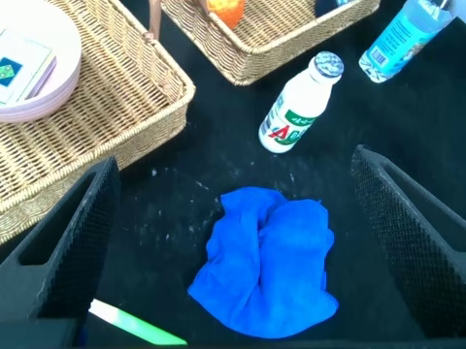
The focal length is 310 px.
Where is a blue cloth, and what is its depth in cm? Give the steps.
Position in the image: (257, 286)
Edges: (207, 249), (325, 278)
Apparent size = sqrt((325 - 207)^2 + (278 - 249)^2) = 122 px
Real size: about 12.5 cm
Depth = focal length * real size / apparent size = 310 * 12.5 / 122 = 31.8 cm
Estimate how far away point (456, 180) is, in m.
0.463
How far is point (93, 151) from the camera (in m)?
0.301
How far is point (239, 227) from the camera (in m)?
0.321
